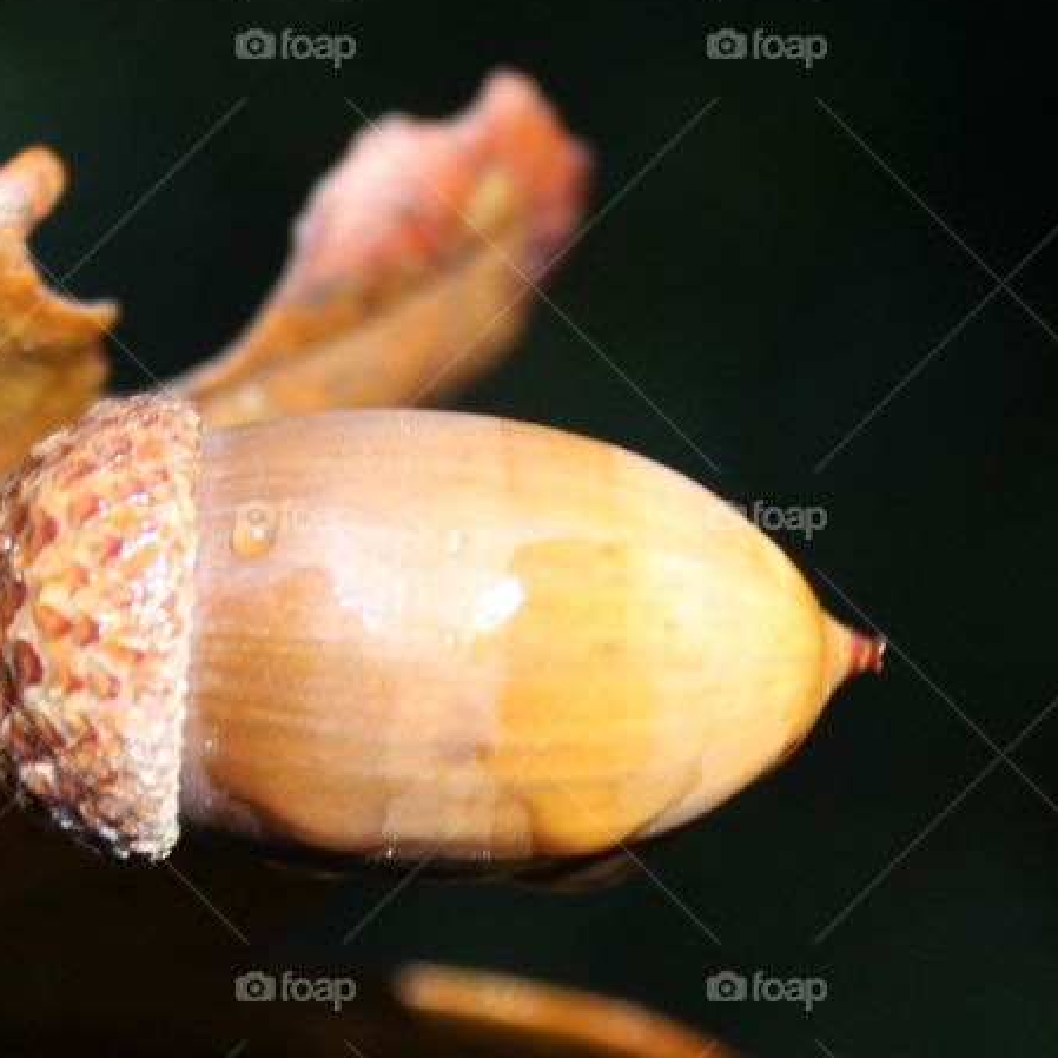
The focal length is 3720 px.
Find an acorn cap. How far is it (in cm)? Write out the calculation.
Location: (88, 620)
Edge pixels: (78, 832), (107, 399)
Apparent span = √((107 - 78)² + (832 - 399)²) = 434 px
Actual span ≈ 1.5 cm
Distance from the camera = focal length × actual span / apparent span = 3720 × 1.5 / 434 = 12.9 cm
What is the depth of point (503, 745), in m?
0.122
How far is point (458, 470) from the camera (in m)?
0.124
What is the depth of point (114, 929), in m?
0.153
